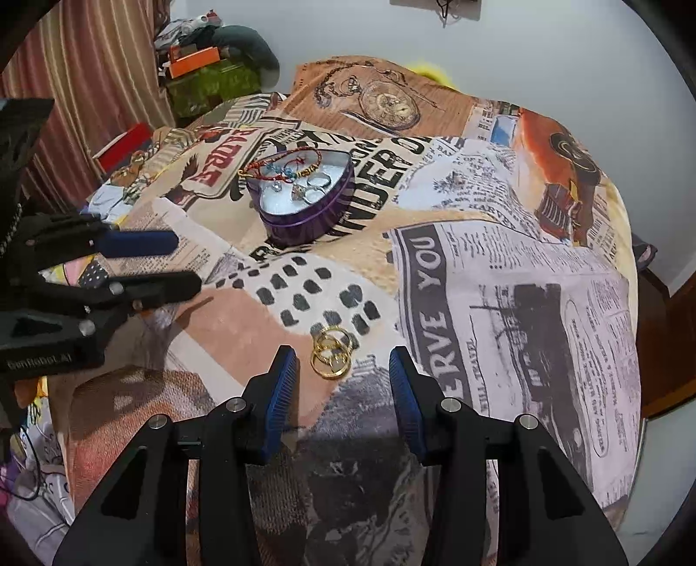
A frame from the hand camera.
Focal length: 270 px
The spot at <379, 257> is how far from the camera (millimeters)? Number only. 158
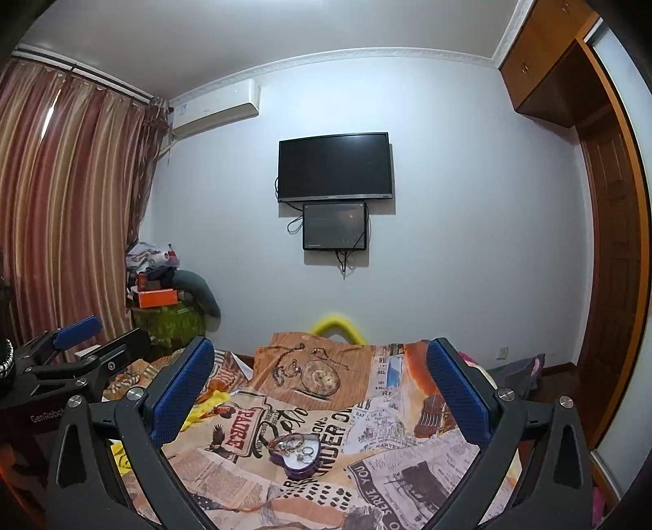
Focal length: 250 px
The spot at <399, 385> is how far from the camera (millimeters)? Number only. 730
